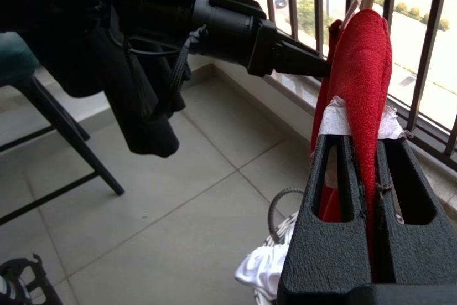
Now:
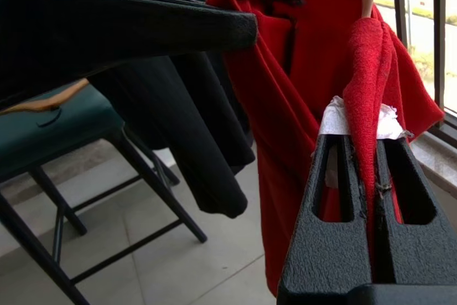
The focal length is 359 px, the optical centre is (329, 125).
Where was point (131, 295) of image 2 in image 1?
[41, 247]
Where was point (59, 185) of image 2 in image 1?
out of view
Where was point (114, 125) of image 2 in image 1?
[23, 72]
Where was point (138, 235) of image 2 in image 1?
[44, 190]
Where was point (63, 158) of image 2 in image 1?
out of view
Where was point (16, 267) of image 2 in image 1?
out of view
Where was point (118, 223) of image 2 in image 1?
[19, 179]
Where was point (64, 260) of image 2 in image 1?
out of view
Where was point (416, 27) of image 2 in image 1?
out of view
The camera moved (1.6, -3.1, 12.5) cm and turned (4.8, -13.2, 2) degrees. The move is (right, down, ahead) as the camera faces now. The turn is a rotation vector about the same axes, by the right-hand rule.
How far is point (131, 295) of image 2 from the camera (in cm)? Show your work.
Match in image 1: (41, 247)
Lens distortion: too large to triangulate
Depth by eye: about 115.0 cm
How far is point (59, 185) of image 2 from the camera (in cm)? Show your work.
Match in image 1: out of view, so can't triangulate
Depth by eye: about 130.3 cm
